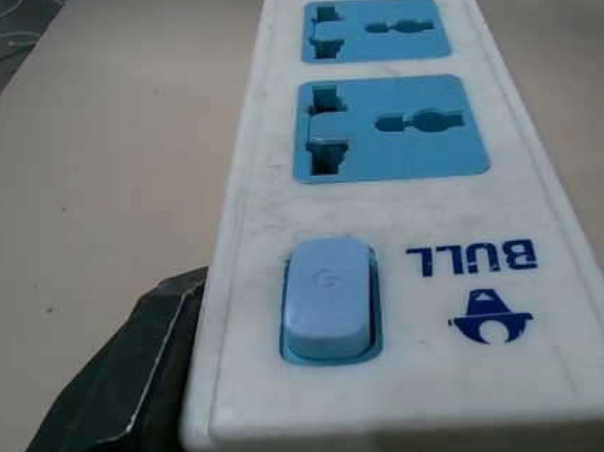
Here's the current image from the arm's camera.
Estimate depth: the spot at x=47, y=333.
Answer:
4.8 inches
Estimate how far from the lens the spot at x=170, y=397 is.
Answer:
2.5 inches
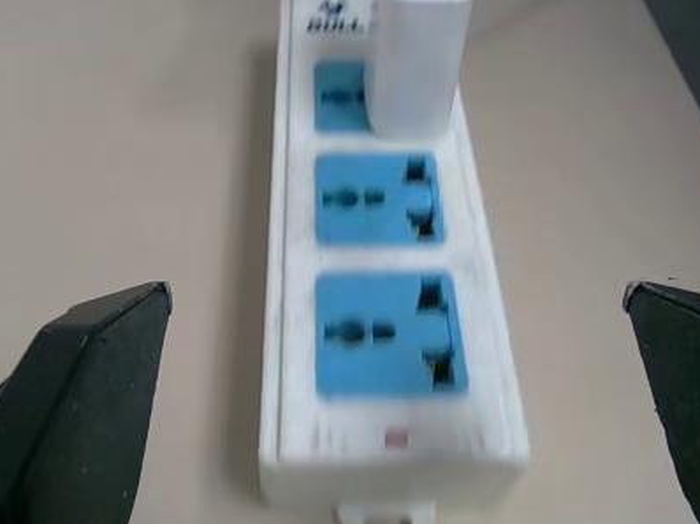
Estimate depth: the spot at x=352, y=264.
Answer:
6.5 inches
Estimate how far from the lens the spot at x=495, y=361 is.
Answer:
5.9 inches
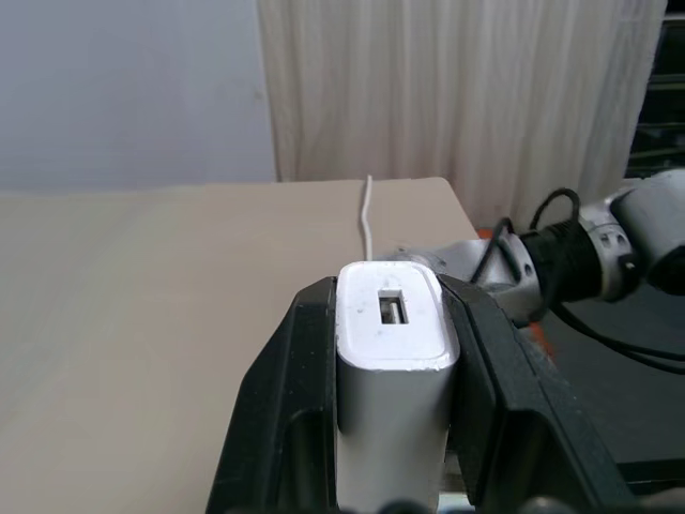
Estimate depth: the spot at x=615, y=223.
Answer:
10.9 inches
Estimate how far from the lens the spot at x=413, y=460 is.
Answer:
3.2 inches
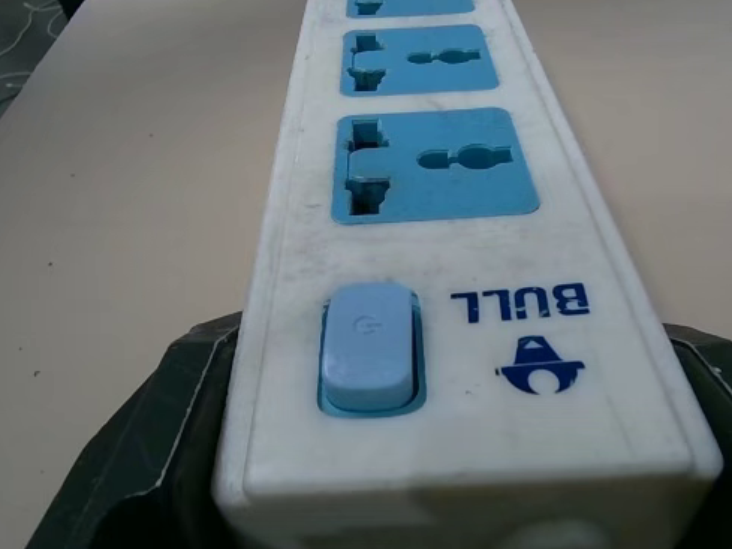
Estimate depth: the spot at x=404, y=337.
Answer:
2.7 inches
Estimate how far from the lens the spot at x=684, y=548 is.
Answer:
2.7 inches
